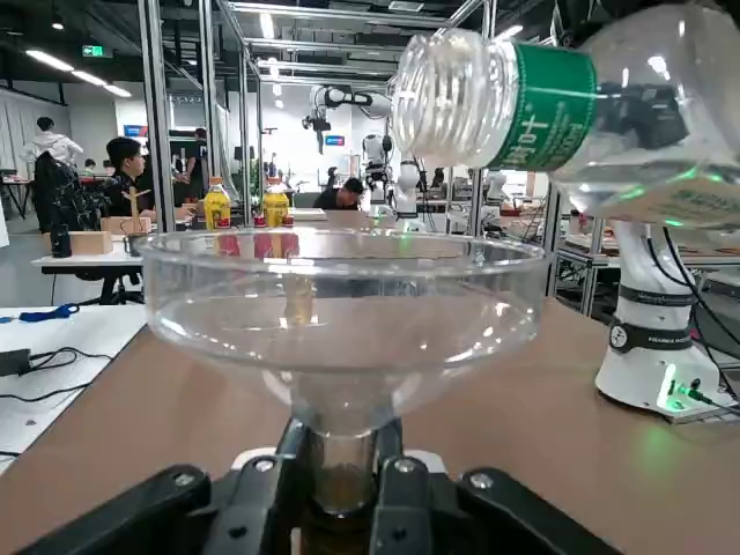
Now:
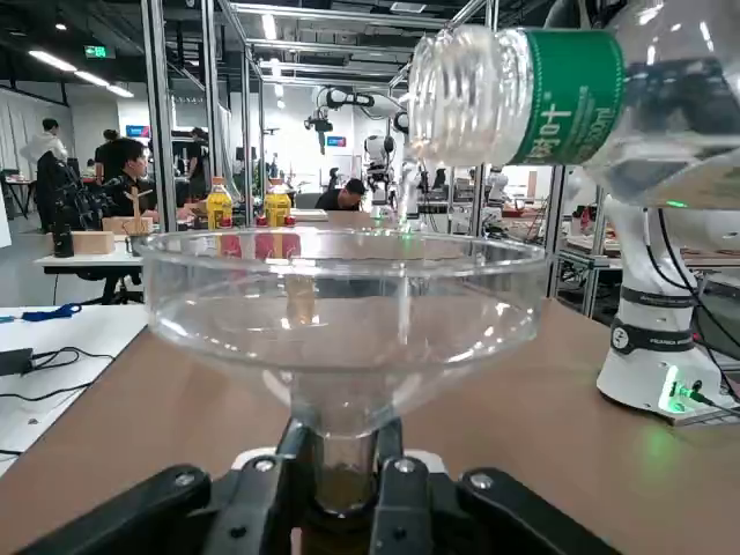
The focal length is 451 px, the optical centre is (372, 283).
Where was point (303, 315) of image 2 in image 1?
[302, 314]
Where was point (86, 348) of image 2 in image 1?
[84, 348]
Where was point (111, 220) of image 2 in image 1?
[109, 220]
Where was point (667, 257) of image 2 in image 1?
[666, 255]
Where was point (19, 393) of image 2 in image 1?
[16, 394]
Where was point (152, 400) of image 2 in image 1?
[150, 400]
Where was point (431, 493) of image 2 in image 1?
on the gripper
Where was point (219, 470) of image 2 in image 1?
[219, 470]
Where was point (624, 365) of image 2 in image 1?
[623, 364]
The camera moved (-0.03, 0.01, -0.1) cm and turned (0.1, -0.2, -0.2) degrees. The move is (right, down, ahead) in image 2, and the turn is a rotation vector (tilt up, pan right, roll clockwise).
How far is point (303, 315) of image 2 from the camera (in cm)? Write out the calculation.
In image 1: (302, 314)
Lens distortion: small
Corrected for the turn = (302, 314) rotated by (-0.1, 0.2, 0.2) degrees = (303, 315)
Disparity in x = 303 - 303 = 0 px, too small to triangulate
Depth ≈ 9.7 cm
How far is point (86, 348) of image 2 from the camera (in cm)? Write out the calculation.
In image 1: (84, 348)
Lens distortion: small
Corrected for the turn = (84, 348) rotated by (-0.1, 0.2, 0.2) degrees = (86, 348)
Disparity in x = 86 - 86 = 0 px, too small to triangulate
Depth ≈ 98.6 cm
